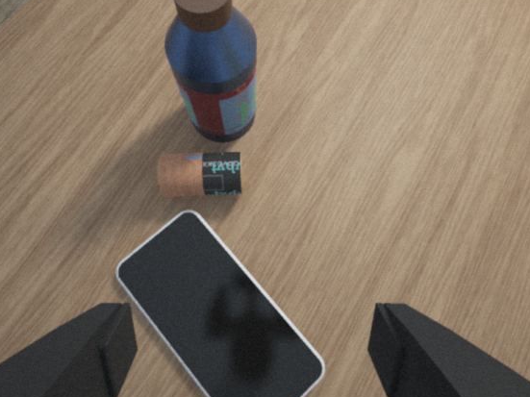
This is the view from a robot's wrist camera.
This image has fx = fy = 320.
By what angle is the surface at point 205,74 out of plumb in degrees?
33

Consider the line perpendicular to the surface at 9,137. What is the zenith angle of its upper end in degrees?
0

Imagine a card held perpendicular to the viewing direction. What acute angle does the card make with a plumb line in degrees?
76

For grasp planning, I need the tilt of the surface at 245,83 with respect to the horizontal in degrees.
90

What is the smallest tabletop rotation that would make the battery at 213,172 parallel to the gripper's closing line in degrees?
2

